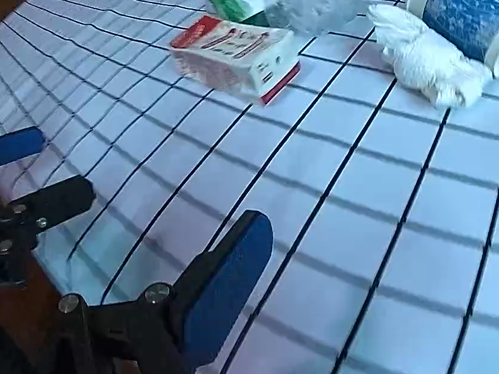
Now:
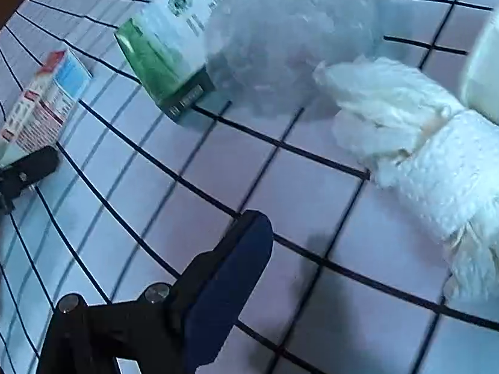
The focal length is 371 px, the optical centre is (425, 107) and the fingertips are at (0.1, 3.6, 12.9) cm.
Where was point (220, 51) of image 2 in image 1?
[274, 3]
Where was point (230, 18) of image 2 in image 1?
out of view
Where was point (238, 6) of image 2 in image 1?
out of view
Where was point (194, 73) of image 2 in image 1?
[256, 13]
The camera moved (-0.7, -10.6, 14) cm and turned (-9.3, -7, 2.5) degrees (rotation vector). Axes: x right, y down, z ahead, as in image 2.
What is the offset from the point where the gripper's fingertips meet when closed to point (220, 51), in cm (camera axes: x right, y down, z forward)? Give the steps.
Match in image 1: (274, 3)
Lens distortion: too large to triangulate
Depth ≈ 14.6 cm
Right of the camera ≈ -9.1 cm
Down from the camera ≈ -2.5 cm
Offset = (right, down, depth) − fingertips = (-9.1, -2.5, 14.6) − (0.1, 3.6, 12.9) = (-9.2, -6.1, 1.7) cm
Would closing now pinch that exact spot? no
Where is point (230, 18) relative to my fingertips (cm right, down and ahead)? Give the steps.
Match in image 1: out of view, so can't triangulate
Depth ≈ 14.3 cm
Right of the camera ≈ -8.6 cm
Down from the camera ≈ -3.9 cm
Offset = (right, down, depth) − fingertips = (-8.6, -3.9, 14.3) − (0.1, 3.6, 12.9) = (-8.7, -7.5, 1.4) cm
Would closing now pinch that exact spot? no
